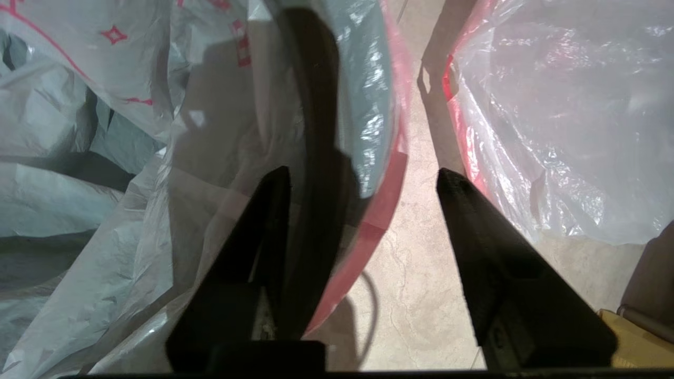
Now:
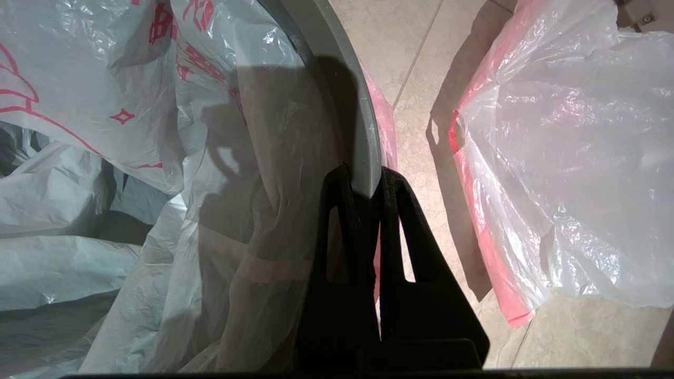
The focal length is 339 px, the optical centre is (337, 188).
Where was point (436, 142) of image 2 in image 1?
[427, 90]
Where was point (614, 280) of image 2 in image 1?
[597, 221]
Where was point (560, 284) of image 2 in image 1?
[548, 226]
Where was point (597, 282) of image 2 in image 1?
[582, 224]
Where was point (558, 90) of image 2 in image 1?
[553, 32]
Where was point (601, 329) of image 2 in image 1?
[581, 268]
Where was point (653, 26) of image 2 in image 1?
out of view
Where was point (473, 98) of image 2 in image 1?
[467, 41]
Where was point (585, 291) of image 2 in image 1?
[571, 233]
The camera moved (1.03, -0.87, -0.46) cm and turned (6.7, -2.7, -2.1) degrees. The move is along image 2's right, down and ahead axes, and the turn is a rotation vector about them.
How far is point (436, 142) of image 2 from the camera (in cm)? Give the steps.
In image 1: (427, 90)
Lens distortion: small
Corrected for the turn = (427, 90) rotated by (-6.7, 2.7, 2.1) degrees = (445, 134)
Disparity in x = 445 - 436 = 9 px, too small to triangulate
Depth ≈ 42.4 cm
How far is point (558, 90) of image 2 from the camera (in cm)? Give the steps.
In image 1: (553, 32)
Lens distortion: small
Corrected for the turn = (553, 32) rotated by (-6.7, 2.7, 2.1) degrees = (571, 82)
Disparity in x = 571 - 558 = 13 px
Pixels from centre = 571 - 337 = 234 px
Depth = (focal length × move right - pixels from centre × move ahead) / disparity = (339 × 1.03 - 234 × (-0.46)) / 13 = (349.17 - (-107.64)) / 13 = 456.81 / 13 = 35.1 cm
